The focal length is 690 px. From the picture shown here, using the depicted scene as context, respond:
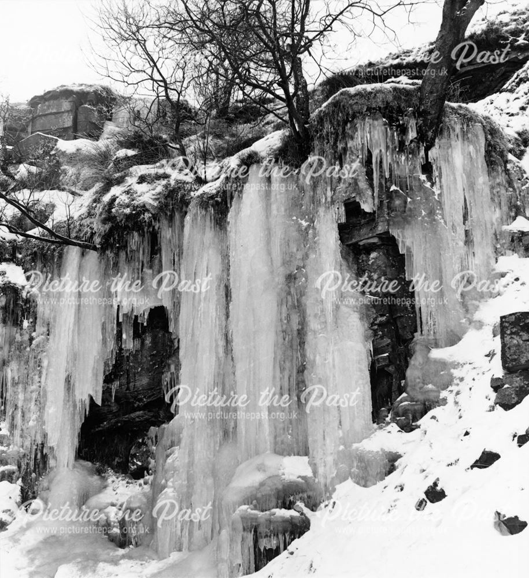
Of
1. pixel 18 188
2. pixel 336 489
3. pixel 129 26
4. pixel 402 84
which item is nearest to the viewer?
pixel 336 489

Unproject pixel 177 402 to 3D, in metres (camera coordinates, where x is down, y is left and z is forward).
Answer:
(2.01, 1.55, 12.29)

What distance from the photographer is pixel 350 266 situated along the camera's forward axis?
34.2 feet

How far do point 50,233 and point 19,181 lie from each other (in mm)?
4076

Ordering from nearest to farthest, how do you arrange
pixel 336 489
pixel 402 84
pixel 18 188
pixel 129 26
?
pixel 336 489, pixel 402 84, pixel 129 26, pixel 18 188

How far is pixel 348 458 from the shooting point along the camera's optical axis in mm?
9117

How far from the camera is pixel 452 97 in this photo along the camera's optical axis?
507 inches

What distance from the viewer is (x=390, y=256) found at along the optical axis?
34.4 feet

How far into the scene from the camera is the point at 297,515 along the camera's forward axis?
8961mm

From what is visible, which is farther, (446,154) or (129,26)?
(129,26)

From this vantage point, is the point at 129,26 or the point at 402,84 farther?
the point at 129,26

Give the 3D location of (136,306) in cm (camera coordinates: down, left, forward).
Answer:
(30, 228, 1231)

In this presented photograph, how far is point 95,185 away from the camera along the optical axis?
529 inches

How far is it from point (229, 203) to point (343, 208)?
80.2 inches

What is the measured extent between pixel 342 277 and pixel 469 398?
2.67 metres

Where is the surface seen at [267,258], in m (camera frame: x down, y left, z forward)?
(-0.47, -0.05, 10.69)

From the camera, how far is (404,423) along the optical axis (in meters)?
9.23

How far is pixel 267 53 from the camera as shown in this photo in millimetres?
12547

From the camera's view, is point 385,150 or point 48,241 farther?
point 48,241

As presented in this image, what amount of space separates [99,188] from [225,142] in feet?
8.57

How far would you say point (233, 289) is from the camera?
10812 millimetres

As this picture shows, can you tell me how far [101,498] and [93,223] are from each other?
4898 mm

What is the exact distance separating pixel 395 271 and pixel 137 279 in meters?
4.66
